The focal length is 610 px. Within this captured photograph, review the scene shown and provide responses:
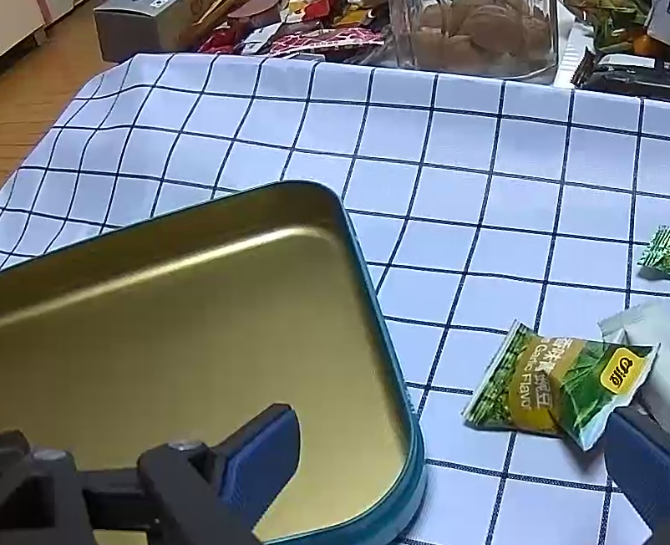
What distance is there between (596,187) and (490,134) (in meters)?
0.07

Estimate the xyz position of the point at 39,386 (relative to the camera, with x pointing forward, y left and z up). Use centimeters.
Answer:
(31.1, 16.4, -6.1)

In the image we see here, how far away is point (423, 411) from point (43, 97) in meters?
1.57

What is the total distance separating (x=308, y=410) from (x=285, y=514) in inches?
1.93

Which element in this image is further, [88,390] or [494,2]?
[494,2]

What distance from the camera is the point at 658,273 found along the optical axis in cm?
27.0

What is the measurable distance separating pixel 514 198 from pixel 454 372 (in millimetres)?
114

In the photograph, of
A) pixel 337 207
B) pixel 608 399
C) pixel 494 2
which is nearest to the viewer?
pixel 608 399

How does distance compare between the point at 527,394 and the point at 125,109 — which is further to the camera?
the point at 125,109

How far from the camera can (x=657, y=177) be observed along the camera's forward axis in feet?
0.99

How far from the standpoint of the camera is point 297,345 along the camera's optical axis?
0.955 feet

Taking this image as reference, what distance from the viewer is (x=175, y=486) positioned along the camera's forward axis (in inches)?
3.25

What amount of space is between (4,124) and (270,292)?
4.750ft

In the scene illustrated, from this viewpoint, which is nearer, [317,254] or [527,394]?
[527,394]

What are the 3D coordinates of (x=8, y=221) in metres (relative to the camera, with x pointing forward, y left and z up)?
(0.428, 0.251, 0.037)

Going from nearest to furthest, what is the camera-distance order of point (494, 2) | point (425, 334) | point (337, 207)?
1. point (425, 334)
2. point (337, 207)
3. point (494, 2)

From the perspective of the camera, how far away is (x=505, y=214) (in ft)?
1.05

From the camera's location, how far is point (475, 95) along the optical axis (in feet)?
1.12

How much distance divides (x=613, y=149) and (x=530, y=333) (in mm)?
133

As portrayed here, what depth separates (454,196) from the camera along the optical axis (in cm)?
33.5

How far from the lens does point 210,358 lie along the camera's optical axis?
0.30m

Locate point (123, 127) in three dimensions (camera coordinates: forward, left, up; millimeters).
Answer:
(407, 149, 97)

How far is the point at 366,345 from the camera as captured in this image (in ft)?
0.93
